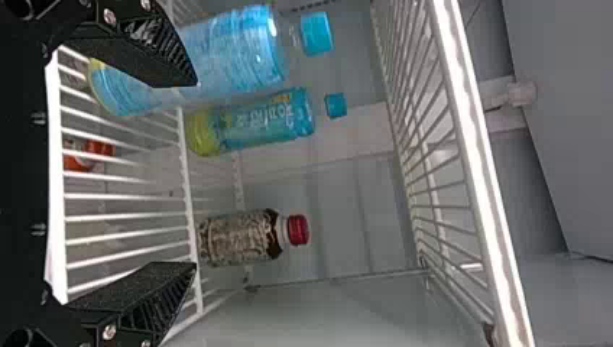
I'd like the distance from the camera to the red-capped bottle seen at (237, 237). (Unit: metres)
0.364 metres
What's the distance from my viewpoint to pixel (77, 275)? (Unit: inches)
20.9 inches
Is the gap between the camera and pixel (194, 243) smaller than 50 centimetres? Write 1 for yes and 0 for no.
1
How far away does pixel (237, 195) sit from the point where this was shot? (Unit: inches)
21.3 inches
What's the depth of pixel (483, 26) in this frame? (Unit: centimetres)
50.5 centimetres
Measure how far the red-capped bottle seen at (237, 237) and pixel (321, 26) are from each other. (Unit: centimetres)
24.2 centimetres
